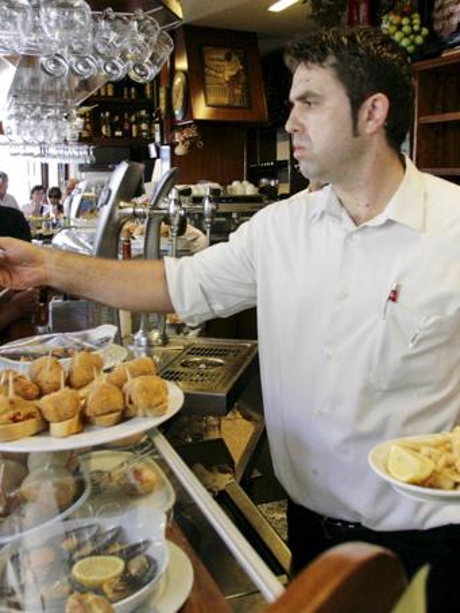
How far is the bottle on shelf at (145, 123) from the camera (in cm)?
794.1
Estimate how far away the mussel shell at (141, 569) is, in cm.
88.3
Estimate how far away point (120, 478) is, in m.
1.041
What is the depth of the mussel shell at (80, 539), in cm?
91.8
